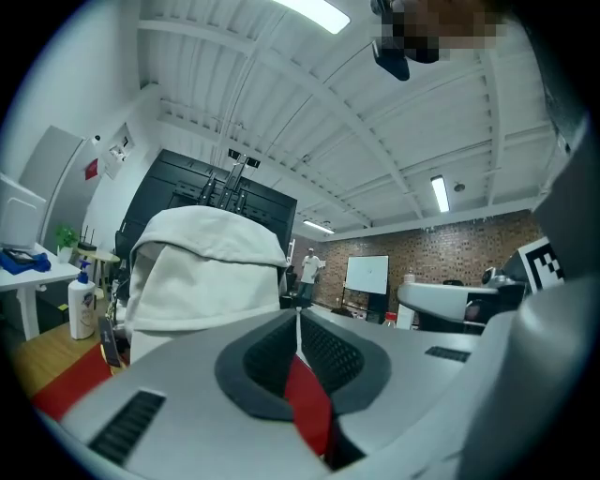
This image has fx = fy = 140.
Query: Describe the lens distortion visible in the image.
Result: Strong fisheye distortion with dark corners
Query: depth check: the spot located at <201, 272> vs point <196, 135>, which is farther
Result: Point <196, 135>
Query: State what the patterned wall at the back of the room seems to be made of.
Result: The back wall seems to be made of brick.
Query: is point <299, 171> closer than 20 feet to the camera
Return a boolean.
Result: True
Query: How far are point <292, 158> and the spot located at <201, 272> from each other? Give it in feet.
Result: About 9.3 feet
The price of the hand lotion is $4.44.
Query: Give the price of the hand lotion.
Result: $4.44
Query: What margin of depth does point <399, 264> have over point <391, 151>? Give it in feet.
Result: About 5.6 feet
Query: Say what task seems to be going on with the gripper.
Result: The gripper seems to be handling or approaching a pale piece of fabric, though the exact task is unclear.
